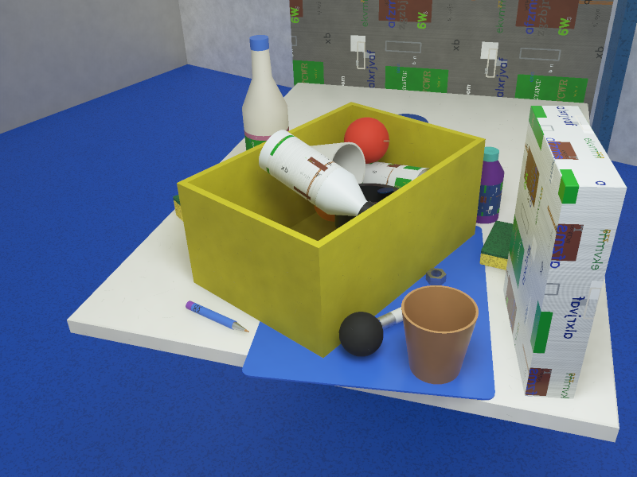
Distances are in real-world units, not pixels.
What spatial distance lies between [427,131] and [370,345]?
0.393 meters

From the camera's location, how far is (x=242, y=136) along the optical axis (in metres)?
3.596

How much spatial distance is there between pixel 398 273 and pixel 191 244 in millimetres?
299

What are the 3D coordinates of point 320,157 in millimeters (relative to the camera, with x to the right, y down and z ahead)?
(3, -111, 885)

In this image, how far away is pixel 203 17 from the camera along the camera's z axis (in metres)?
4.421

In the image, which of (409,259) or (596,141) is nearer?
(596,141)

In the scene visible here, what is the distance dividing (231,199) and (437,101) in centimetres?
79.5

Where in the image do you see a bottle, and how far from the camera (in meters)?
(490, 187), 1.058 meters

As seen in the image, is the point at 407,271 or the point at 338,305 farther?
the point at 407,271

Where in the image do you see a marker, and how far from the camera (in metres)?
[214, 316], 0.896 metres

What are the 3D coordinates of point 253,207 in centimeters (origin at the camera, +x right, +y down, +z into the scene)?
(-10.1, -4.8, 100.8)

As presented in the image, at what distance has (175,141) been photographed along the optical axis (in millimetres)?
3573

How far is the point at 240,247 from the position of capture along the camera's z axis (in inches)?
33.46

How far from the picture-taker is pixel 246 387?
198.4 cm

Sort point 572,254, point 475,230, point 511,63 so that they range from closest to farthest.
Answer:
point 572,254, point 475,230, point 511,63

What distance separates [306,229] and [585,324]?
509 millimetres

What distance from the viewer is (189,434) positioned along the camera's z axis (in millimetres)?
1838

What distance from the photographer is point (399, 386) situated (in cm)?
78.4

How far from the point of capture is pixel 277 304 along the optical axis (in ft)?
2.782
